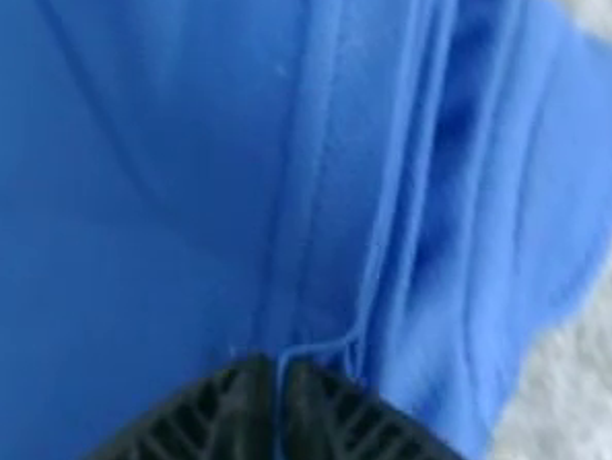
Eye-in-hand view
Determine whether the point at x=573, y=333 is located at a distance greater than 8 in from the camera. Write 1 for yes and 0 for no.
0
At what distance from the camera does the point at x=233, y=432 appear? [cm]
11.4
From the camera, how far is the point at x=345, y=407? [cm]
11.4
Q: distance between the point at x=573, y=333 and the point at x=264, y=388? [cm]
6.7
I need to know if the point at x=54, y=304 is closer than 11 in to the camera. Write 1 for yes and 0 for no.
1
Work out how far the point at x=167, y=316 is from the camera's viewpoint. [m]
0.137
